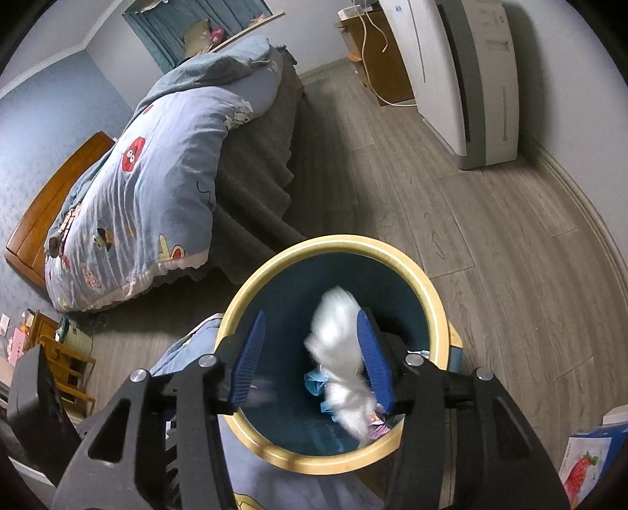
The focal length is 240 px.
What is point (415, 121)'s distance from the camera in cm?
81.3

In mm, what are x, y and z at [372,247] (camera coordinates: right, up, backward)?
(66, 10, -253)

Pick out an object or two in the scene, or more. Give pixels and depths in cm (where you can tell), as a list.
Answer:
- blue cartoon quilt (149, 195): 28.0 cm
- white tissue (337, 337)

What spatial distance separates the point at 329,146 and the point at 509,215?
75.4 centimetres

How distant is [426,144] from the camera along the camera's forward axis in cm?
70.6

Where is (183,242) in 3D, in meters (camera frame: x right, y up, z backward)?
(-0.166, 0.019, -0.284)

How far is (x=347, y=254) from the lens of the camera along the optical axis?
28.0 centimetres

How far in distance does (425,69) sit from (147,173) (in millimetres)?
722

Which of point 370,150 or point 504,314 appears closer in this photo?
point 504,314

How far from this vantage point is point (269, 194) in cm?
53.0

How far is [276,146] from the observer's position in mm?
652

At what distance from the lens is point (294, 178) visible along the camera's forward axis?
0.908m

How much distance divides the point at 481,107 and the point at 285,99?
826 mm

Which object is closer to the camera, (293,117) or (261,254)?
(261,254)

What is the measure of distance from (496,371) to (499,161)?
1.935 ft

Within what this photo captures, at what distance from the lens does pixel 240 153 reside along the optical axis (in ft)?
1.478

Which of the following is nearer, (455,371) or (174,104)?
(455,371)

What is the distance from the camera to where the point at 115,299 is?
0.686 meters
